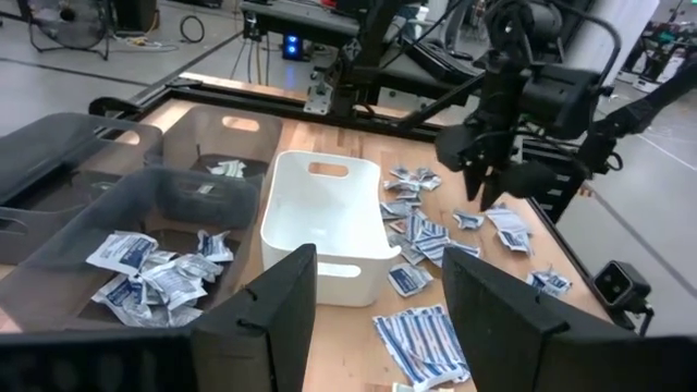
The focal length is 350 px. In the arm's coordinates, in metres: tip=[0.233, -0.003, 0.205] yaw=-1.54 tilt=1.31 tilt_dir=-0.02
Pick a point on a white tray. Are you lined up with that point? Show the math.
White tray: pixel (328, 222)
Where the gripper would land, going straight down: below the picture
Offset right in the picture ~ -0.003 m
Offset up in the picture ~ 0.256 m
Picture right, in the arm's axes = (cos(yaw), sin(yaw)) = (cos(-1.54), sin(-1.54)) = (0.031, -1.000)
Picture up, in the arm's axes = (-sin(yaw), cos(yaw)) = (1.000, 0.031)
Move = offset right * picture right + offset up * picture up = -0.003 * (0.031, -1.000) + 0.256 * (1.000, 0.031) = (0.256, 0.011) m
New position = tip + move = (0.233, -0.003) + (0.256, 0.011) = (0.489, 0.008) m
Length of the move = sqrt(0.256**2 + 0.011**2) = 0.256 m
Lined up (within 0.02 m)? 0.256 >= 0.02, so no
